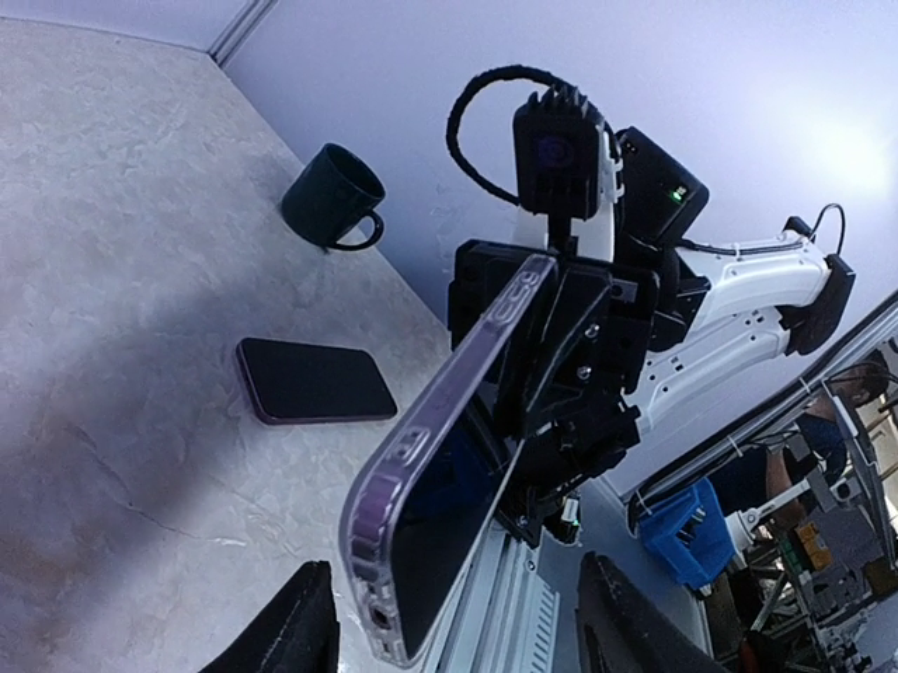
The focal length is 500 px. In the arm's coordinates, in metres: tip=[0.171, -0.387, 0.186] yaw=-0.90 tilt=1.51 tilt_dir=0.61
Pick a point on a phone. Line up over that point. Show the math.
Phone: pixel (298, 382)
Spot straight below the gripper: (401, 608)
Offset right in the picture ≈ 0.007 m, after correcting for the viewing angle (in raw pixels, the point is left of the landing spot)
Offset up in the picture ≈ 0.241 m
Picture right, in the arm's axes = (cos(yaw), sin(yaw)) = (cos(-0.90), sin(-0.90)) = (0.622, -0.783)
Picture up, in the arm's axes = (-sin(yaw), cos(yaw)) = (0.783, 0.622)
Move = offset right · picture right + offset up · picture up = 0.007 · (0.622, -0.783) + 0.241 · (0.783, 0.622) = (0.193, 0.144) m
Target = tip + move = (0.171, -0.387) + (0.193, 0.144) = (0.364, -0.243) m
Length of the move = √(0.193² + 0.144²) = 0.241 m
Lined up before moving (within 0.02 m)? 0.241 ≥ 0.02, so no
